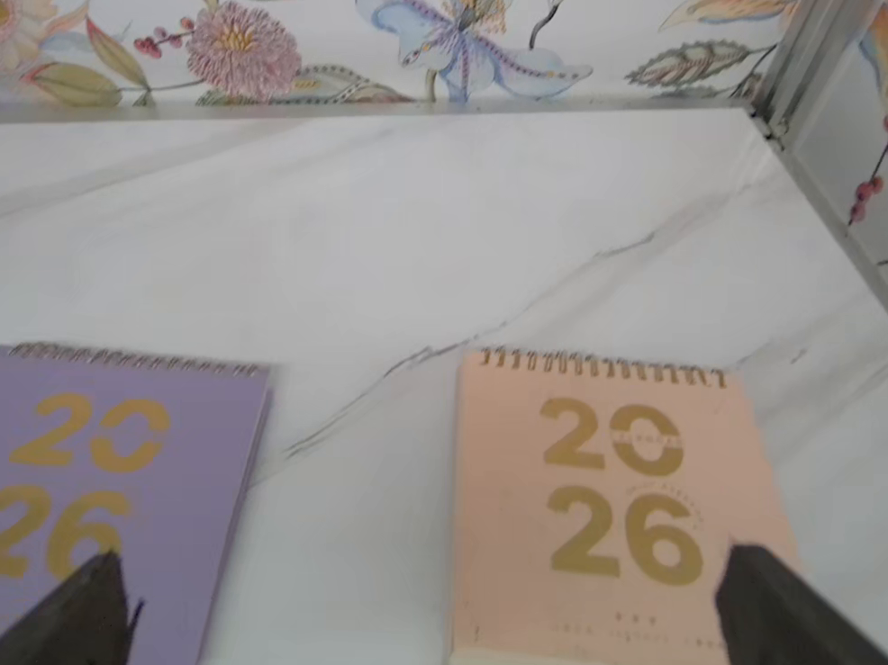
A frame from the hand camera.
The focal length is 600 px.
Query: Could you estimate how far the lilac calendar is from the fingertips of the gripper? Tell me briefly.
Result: Approximately 10.4 inches.
